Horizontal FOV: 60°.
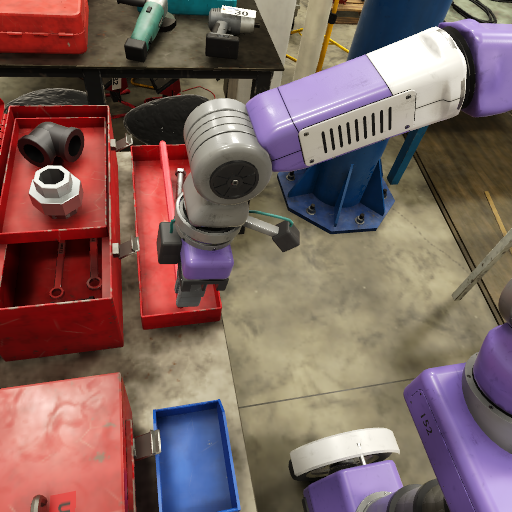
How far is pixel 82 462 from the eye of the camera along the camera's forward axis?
53.2 cm

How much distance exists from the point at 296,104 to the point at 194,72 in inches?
47.66

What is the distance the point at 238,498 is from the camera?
0.62 meters

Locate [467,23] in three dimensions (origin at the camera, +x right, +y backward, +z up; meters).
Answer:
(0.165, -0.343, 0.182)

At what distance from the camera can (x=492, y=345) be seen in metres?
0.62

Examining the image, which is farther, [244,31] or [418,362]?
[418,362]

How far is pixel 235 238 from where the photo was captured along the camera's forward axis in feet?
7.04

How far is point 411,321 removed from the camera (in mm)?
1988

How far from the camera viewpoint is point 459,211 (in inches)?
96.40

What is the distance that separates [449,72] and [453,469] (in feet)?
1.75

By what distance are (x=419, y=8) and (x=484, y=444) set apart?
1.49 metres

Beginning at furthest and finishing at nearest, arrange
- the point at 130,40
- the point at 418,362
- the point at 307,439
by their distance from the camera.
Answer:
the point at 418,362
the point at 307,439
the point at 130,40

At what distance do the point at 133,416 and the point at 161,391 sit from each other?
0.198 ft

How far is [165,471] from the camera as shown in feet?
2.26

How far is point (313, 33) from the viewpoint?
2.00 metres

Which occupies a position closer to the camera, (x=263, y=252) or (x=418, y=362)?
(x=418, y=362)

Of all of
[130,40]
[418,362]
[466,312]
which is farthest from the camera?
[466,312]

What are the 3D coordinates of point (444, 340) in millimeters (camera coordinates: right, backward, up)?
(838, -1950, -376)

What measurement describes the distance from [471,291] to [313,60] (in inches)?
53.44

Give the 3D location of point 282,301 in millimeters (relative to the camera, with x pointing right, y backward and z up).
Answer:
(119, -1960, -204)

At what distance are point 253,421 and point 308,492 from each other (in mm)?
362

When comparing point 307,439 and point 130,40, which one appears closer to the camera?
point 130,40

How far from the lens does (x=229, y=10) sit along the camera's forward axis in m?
1.52
